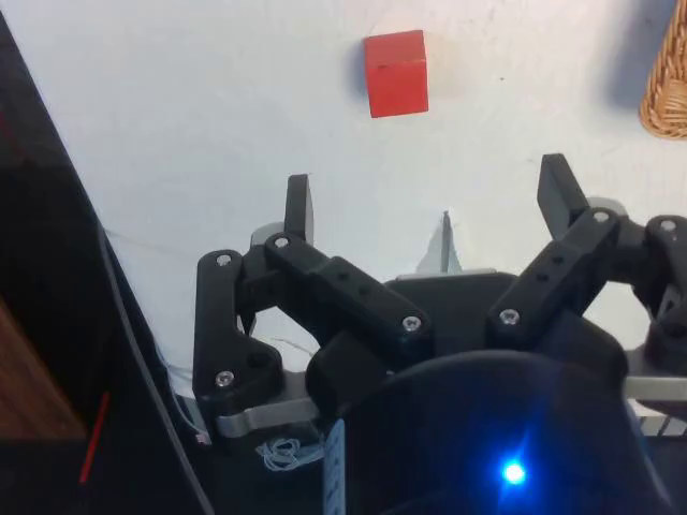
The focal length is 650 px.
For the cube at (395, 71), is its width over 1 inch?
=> Yes
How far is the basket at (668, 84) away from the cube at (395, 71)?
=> Approximately 22 centimeters
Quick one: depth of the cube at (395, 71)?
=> Approximately 52 centimeters
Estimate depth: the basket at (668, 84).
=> Approximately 53 centimeters
